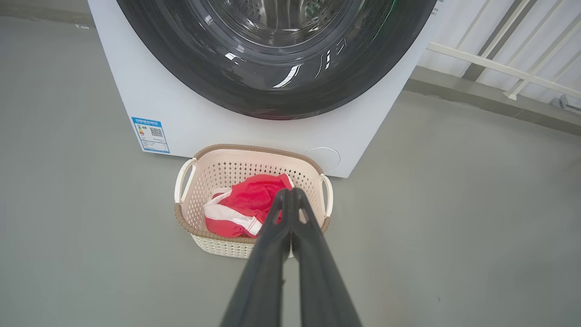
Compute the depth of point (383, 145) in camera coordinates. Use m. Number only. Answer: 0.879
Compute the depth of point (382, 37) in camera coordinates. Use m. Number only. Answer: 0.354
Compute the depth of point (123, 314) in camera coordinates. Use m. Number only. Answer: 0.387
Compute the depth of point (478, 240) in camera coordinates. Use m. Number only. Answer: 0.665
Compute the depth of point (278, 158) in camera coordinates. Use m. Number only. Answer: 0.542
Compute the depth of point (362, 177) in camera coordinates. Use m. Number only. Answer: 0.735
